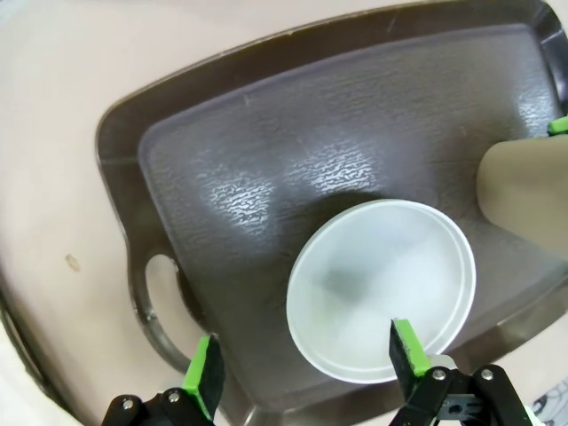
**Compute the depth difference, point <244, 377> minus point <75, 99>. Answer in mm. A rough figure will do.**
Looks like 58 mm.

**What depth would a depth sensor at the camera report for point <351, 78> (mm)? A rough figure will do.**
Approximately 204 mm.

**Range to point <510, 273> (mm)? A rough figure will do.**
Approximately 251 mm.

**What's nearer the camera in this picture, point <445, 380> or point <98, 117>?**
Point <445, 380> is closest.

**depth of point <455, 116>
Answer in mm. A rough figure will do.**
Close to 220 mm.

